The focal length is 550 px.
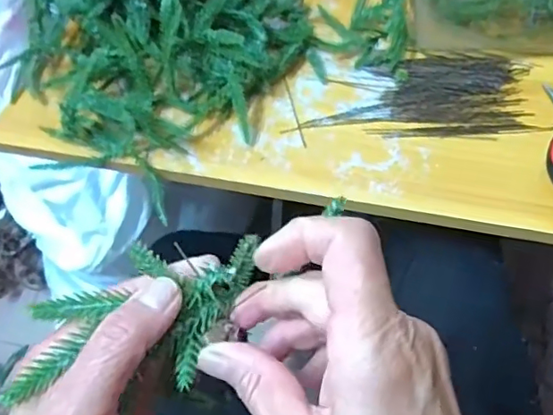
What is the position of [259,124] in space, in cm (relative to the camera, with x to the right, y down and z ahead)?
(-1.5, -7.4, 50.2)

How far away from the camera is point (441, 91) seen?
0.502 m

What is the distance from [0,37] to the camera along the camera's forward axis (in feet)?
2.543

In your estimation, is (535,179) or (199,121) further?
(199,121)

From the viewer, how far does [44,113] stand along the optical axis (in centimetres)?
55.2

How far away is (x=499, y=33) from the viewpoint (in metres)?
0.538

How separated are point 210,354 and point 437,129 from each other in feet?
1.110

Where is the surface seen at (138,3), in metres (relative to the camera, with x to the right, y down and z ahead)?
(-0.119, -0.178, 0.504)

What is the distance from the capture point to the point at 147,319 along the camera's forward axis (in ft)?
0.674

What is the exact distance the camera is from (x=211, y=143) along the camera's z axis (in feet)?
1.623

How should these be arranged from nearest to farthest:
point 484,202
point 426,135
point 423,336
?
1. point 423,336
2. point 484,202
3. point 426,135

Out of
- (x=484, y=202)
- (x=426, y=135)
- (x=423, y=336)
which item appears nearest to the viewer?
(x=423, y=336)

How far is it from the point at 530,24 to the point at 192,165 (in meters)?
0.359

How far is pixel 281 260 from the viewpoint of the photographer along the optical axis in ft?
0.674

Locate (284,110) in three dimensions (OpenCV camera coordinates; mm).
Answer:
(8, -89, 511)

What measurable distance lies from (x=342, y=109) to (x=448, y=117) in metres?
0.096

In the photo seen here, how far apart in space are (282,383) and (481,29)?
0.470 m

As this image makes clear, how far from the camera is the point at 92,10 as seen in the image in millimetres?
515

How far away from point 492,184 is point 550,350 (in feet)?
1.815

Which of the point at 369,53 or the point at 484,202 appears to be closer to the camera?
the point at 484,202

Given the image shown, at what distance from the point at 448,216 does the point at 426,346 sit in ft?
0.892

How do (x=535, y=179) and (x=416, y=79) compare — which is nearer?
(x=535, y=179)

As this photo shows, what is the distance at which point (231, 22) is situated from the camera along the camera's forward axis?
20.10 inches
